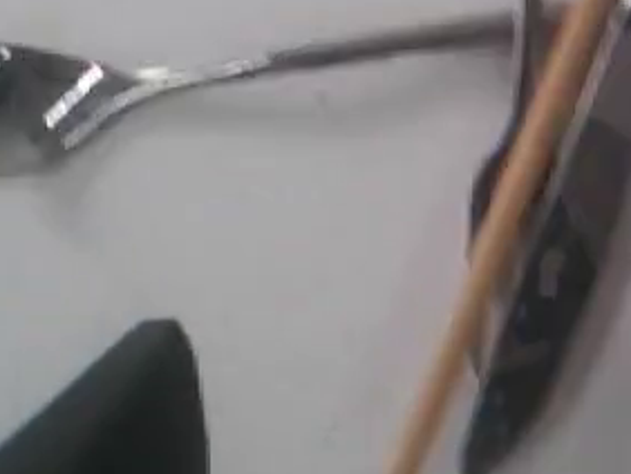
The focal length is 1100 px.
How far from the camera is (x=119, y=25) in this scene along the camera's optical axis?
27.0 cm

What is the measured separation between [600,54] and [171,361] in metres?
0.162

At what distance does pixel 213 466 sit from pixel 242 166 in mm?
69

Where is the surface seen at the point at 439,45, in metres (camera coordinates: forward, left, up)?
(0.258, -0.029, 0.045)

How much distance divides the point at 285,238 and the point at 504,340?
0.057 meters

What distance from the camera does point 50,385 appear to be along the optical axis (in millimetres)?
269

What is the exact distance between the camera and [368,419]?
258mm

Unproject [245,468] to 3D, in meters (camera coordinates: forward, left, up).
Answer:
(0.262, 0.016, -0.053)

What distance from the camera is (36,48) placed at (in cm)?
27.2

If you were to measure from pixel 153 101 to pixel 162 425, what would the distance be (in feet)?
0.559

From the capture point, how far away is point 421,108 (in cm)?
26.0

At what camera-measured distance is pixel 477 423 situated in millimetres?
253

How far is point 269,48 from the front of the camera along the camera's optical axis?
0.265 metres

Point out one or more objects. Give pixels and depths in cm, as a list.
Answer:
- wooden chopstick (556, 95): 24.4 cm
- knife (549, 278): 24.9 cm

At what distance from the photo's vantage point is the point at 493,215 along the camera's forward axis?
24.4cm
